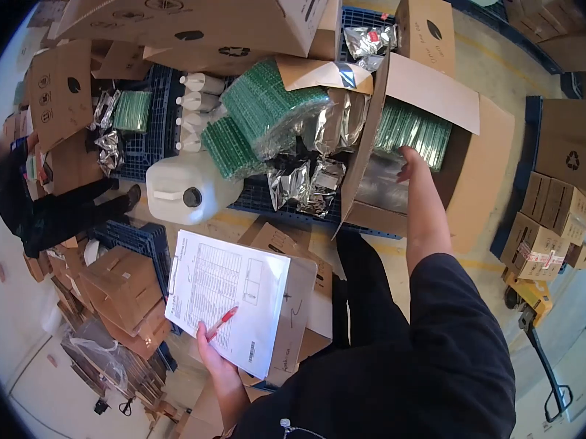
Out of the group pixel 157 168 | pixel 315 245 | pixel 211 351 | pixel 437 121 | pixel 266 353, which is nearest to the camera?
pixel 266 353

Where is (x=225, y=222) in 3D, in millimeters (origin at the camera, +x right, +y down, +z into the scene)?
(-417, 17, 1349)

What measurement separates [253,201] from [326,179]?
0.38 m

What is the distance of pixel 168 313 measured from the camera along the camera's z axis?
440mm

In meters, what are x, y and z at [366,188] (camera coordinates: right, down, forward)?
(0.255, -0.110, 0.753)

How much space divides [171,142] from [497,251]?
2.26 m

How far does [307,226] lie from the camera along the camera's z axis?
121.4cm

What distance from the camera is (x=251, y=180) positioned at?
1.06 metres

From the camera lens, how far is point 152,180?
69.0cm

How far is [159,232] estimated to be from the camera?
1396 mm

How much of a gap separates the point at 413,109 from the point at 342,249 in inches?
27.38

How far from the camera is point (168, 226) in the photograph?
1.39 meters

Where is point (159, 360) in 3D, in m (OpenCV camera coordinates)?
(-1.617, 1.658, 1.936)

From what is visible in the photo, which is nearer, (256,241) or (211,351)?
(211,351)

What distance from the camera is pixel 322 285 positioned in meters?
0.72

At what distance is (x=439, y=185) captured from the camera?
2.078 feet

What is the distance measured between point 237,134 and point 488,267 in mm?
1689

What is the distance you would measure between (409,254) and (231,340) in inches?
13.27

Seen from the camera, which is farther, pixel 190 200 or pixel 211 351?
pixel 190 200

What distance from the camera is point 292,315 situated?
0.32 meters

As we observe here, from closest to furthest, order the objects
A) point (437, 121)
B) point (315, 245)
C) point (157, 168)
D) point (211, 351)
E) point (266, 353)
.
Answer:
1. point (266, 353)
2. point (211, 351)
3. point (437, 121)
4. point (157, 168)
5. point (315, 245)

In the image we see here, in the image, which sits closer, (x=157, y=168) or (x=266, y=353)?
(x=266, y=353)

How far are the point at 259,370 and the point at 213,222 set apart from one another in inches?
45.68
